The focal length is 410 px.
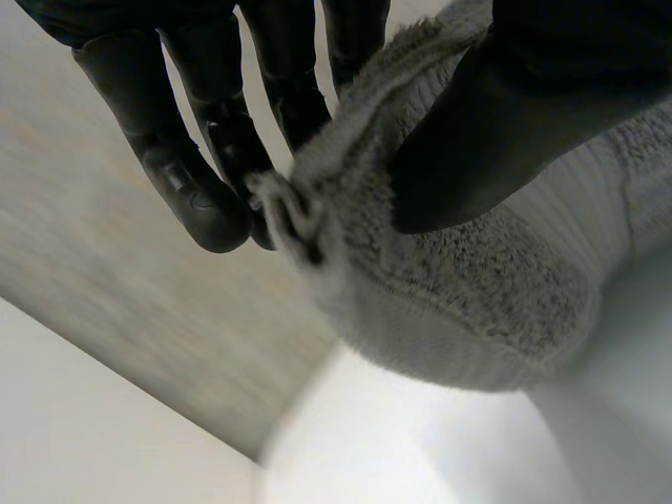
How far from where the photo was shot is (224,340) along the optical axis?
26.63 inches

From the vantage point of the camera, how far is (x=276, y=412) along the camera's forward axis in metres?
0.698

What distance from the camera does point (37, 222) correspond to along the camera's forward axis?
0.622 meters

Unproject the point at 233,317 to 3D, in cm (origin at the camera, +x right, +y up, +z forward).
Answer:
(-17.0, -10.2, 67.7)

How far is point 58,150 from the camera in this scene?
0.621m

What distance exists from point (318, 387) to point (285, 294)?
0.531 ft

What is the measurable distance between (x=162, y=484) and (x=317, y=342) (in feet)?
0.984

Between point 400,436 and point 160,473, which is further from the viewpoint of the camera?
point 160,473

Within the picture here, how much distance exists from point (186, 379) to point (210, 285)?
0.160 metres

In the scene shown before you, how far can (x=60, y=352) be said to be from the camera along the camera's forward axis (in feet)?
1.997

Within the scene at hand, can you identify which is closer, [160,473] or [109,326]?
[160,473]

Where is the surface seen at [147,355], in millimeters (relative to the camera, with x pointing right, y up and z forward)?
(-304, -161, 658)

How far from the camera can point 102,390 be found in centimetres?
60.1

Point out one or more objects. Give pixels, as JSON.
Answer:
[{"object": "towel", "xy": [463, 284]}]

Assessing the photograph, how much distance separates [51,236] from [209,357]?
0.999 ft

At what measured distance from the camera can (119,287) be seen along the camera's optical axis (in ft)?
2.118

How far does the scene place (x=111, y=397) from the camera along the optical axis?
1.974 ft
